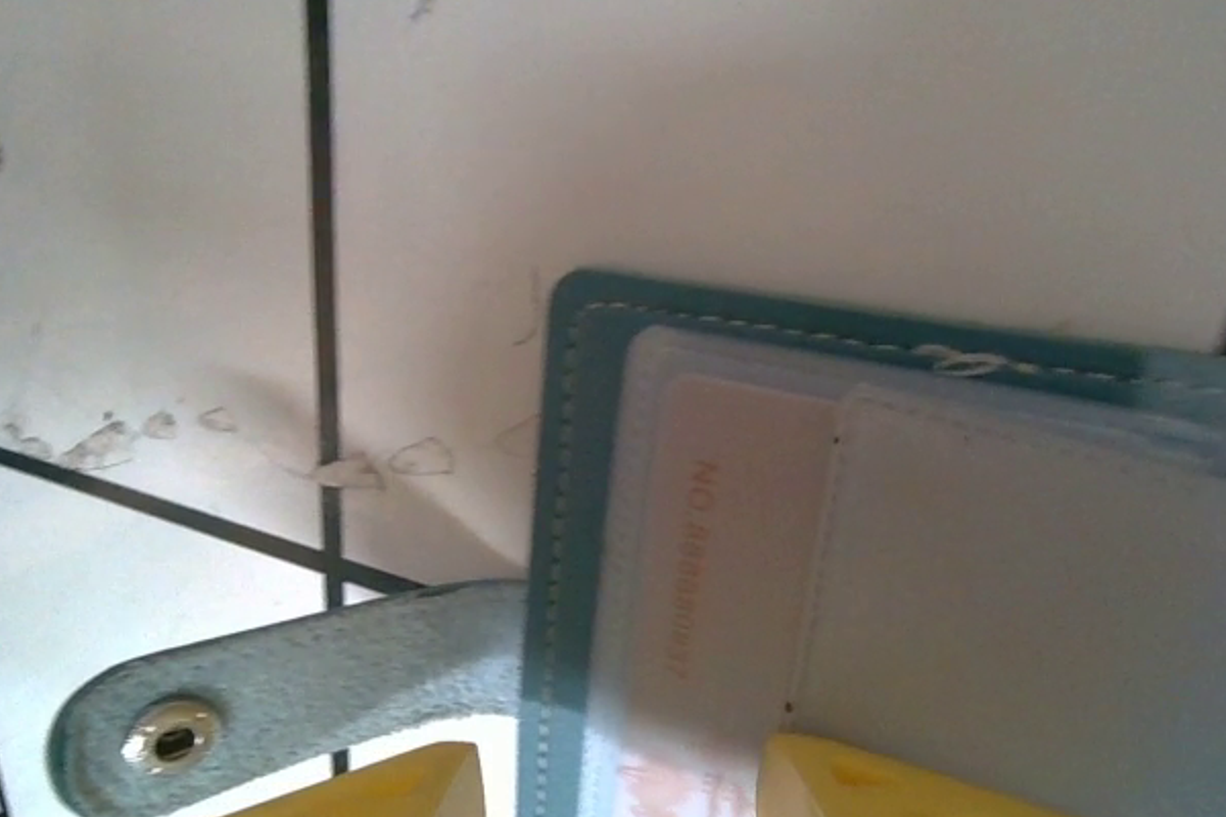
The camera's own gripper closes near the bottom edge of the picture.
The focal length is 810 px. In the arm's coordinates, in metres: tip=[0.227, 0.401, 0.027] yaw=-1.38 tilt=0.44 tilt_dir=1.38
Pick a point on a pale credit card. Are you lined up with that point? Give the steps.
Pale credit card: at (699, 599)
Spot straight below the gripper: (653, 737)
Error right in the picture ≈ 0.006 m
Error up in the picture ≈ 0.019 m
Picture right, in the arm's axes = (cos(yaw), sin(yaw)) = (cos(-1.38), sin(-1.38)) = (0.190, -0.982)
Picture up, in the arm's axes = (-sin(yaw), cos(yaw)) = (0.982, 0.190)
Move = error right × picture right + error up × picture up = 0.006 × (0.190, -0.982) + 0.019 × (0.982, 0.190) = (0.020, -0.002) m
Goal = tip + move = (0.227, 0.401) + (0.020, -0.002) = (0.247, 0.399) m
Length of the move = √(0.020² + (-0.002)²) = 0.02010 m
Lined up (within 0.02 m)? 0.02010 ≥ 0.02, so no
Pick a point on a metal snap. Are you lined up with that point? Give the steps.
Metal snap: at (168, 740)
Spot straight below the gripper: (653, 737)
Error right in the picture ≈ -0.047 m
Error up in the picture ≈ 0.007 m
Picture right, in the arm's axes = (cos(yaw), sin(yaw)) = (cos(-1.38), sin(-1.38)) = (0.190, -0.982)
Picture up, in the arm's axes = (-sin(yaw), cos(yaw)) = (0.982, 0.190)
Move = error right × picture right + error up × picture up = -0.047 × (0.190, -0.982) + 0.007 × (0.982, 0.190) = (-0.002, 0.047) m
Goal = tip + move = (0.227, 0.401) + (-0.002, 0.047) = (0.225, 0.448) m
Length of the move = √((-0.002)² + 0.047²) = 0.047 m
Lined up (within 0.02 m)? 0.047 ≥ 0.02, so no
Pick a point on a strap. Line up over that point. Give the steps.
Strap: at (301, 691)
Spot straight below the gripper: (653, 737)
Error right in the picture ≈ -0.039 m
Error up in the picture ≈ 0.008 m
Picture right, in the arm's axes = (cos(yaw), sin(yaw)) = (cos(-1.38), sin(-1.38)) = (0.190, -0.982)
Picture up, in the arm's axes = (-sin(yaw), cos(yaw)) = (0.982, 0.190)
Move = error right × picture right + error up × picture up = -0.039 × (0.190, -0.982) + 0.008 × (0.982, 0.190) = (0.000, 0.040) m
Goal = tip + move = (0.227, 0.401) + (0.000, 0.040) = (0.227, 0.441) m
Length of the move = √(0.000² + 0.040²) = 0.040 m
Lined up before moving (within 0.02 m)? 0.040 ≥ 0.02, so no
